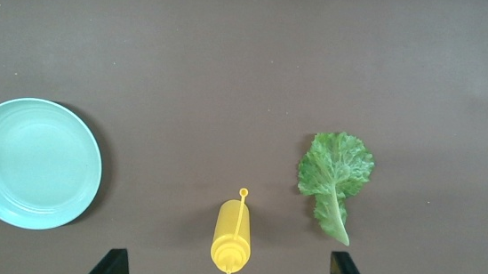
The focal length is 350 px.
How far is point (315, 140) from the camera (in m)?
0.531
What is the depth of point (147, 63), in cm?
51.9
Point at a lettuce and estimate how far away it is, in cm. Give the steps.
Location: (337, 165)
Opposite edges: (318, 221), (346, 133)
Apparent span = sqrt((346 - 318)**2 + (221 - 133)**2) = 92 px
Actual span ~ 14.3 cm
Distance from the camera = focal length * actual span / apparent span = 350 * 14.3 / 92 = 54.4 cm
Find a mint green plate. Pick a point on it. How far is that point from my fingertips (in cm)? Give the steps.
Where the fingertips would meet: at (232, 259), depth ~ 16.4 cm
Mint green plate: at (35, 158), depth ~ 52.5 cm
Ahead = object depth - fingertip depth = 52.5 - 16.4 = 36.1 cm
Right of the fingertips ~ -32.8 cm
Down from the fingertips ~ -2.2 cm
Straight-line distance = sqrt(ahead**2 + right**2 + down**2) = sqrt(36.1**2 + (-32.8)**2 + (-2.2)**2) = 48.8 cm
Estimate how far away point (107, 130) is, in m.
0.529
